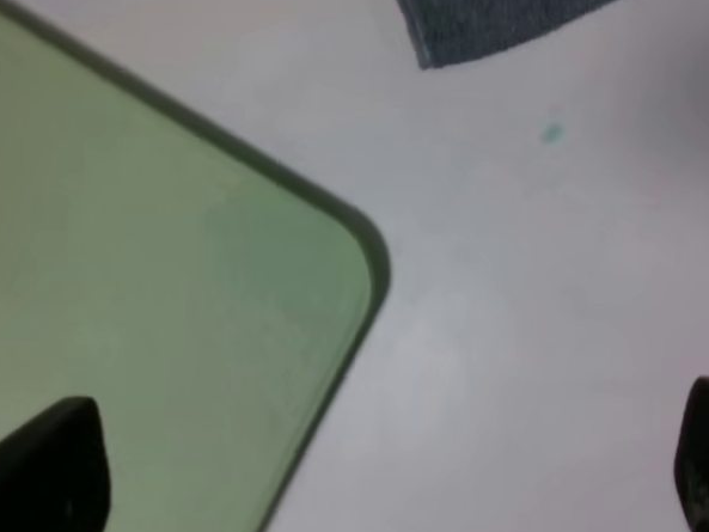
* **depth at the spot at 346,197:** 33.2 centimeters
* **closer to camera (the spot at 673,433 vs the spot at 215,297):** the spot at 673,433
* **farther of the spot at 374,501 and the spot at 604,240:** the spot at 374,501
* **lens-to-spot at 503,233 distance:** 31.1 centimeters
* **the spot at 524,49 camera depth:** 29.5 centimeters
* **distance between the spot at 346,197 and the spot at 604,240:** 11.3 centimeters
